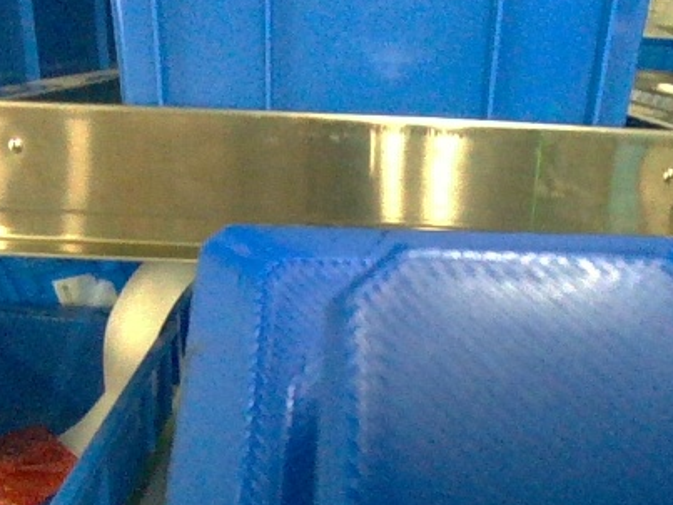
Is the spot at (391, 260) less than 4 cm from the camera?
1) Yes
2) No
2
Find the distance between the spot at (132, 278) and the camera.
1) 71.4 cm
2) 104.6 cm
2
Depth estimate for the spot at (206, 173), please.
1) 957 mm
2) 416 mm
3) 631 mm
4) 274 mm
2
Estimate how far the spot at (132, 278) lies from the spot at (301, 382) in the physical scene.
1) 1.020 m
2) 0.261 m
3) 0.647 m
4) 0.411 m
1
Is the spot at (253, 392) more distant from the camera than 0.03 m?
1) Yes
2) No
1
